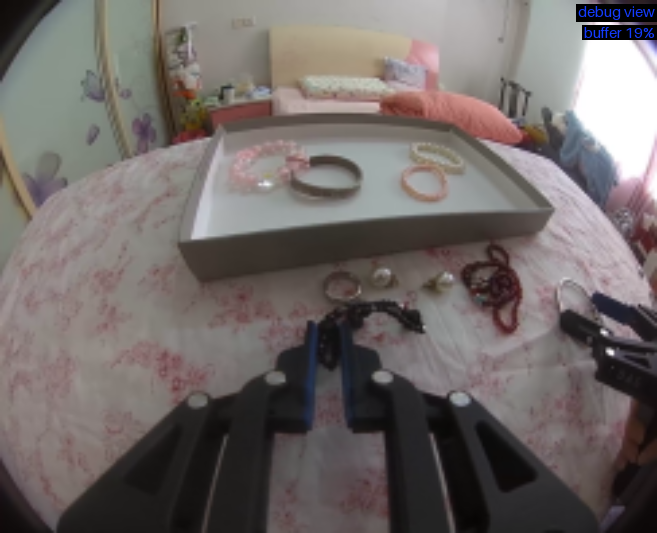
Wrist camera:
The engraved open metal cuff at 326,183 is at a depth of 215 mm.
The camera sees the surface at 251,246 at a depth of 131 mm.
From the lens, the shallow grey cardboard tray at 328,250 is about 150 mm away.
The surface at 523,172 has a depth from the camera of 309 mm.
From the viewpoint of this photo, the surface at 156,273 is 147 mm away.
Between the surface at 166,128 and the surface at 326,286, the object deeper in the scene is the surface at 166,128.
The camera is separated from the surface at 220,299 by 139 mm.
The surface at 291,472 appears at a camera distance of 84 mm.
